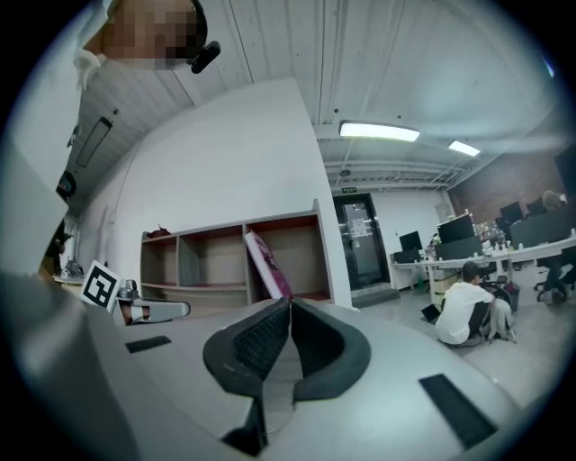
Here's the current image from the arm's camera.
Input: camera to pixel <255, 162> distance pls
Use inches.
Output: 26.5 in
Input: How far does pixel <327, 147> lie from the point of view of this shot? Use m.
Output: 1.919 m
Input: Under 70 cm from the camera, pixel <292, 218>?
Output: yep
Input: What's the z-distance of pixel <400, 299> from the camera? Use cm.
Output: 225.2 cm
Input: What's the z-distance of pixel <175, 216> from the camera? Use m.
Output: 0.650 m
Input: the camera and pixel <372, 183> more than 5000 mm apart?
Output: nope
